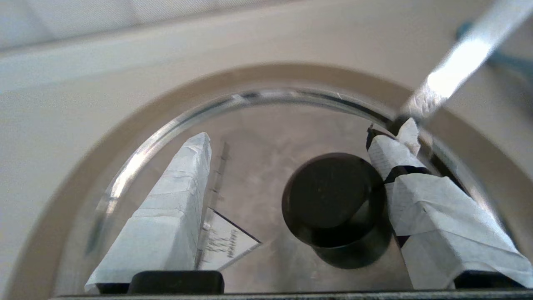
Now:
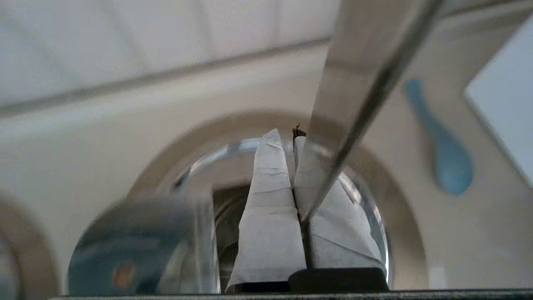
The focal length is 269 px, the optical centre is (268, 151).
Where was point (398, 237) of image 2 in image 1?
[517, 207]
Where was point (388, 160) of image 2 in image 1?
[464, 109]
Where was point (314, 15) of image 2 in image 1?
out of view
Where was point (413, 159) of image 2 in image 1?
[501, 107]
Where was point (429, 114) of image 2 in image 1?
[504, 59]
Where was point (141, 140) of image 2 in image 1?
[122, 96]
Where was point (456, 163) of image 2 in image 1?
out of view
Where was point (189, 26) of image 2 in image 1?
out of view
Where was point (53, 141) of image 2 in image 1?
[4, 101]
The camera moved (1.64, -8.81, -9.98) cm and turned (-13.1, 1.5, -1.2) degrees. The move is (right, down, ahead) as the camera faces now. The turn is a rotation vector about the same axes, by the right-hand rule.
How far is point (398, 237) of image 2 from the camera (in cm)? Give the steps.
Same point in image 1: (517, 207)
Lens distortion: small
Without the rotation = (517, 207) rotated by (13.1, -1.5, 1.2) degrees = (498, 149)
Disparity in x = 498 − 398 = 100 px
Pixels from centre = 498 − 268 = 230 px
Depth = (focal length × move right − pixels from centre × move ahead) ÷ disparity = (269 × 1.64 − 230 × (-9.98)) ÷ 100 = (441.16 − (-2295.4)) ÷ 100 = 2736.56 ÷ 100 = 27.4 cm
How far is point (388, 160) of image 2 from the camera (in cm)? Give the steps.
Same point in image 1: (464, 109)
Lens distortion: small
Without the rotation = (464, 109) rotated by (13.1, -1.5, 1.2) degrees = (467, 48)
Disparity in y = 48 − 160 = -112 px
Pixels from centre = 48 − 151 = -103 px
Depth = (focal length × move down − pixels from centre × move ahead) ÷ disparity = (269 × (-8.81) − (-103) × (-9.98)) ÷ (-112) = (-2369.89 − 1027.94) ÷ (-112) = -3397.83 ÷ (-112) = 30.3 cm
